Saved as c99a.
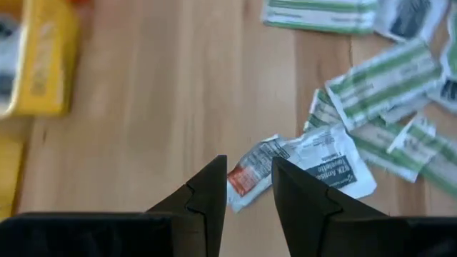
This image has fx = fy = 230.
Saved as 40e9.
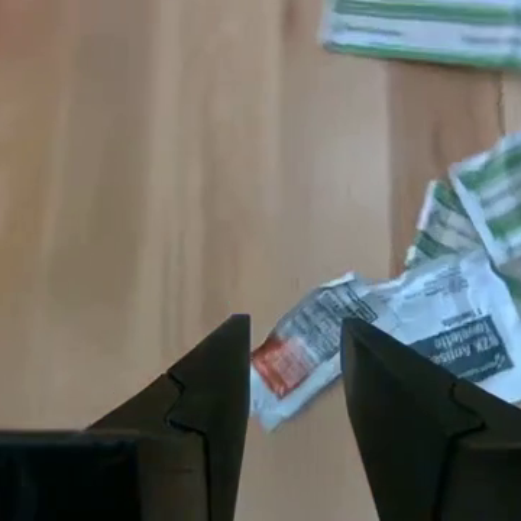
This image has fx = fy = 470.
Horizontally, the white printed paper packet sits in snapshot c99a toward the right.
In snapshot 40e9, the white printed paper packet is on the right.
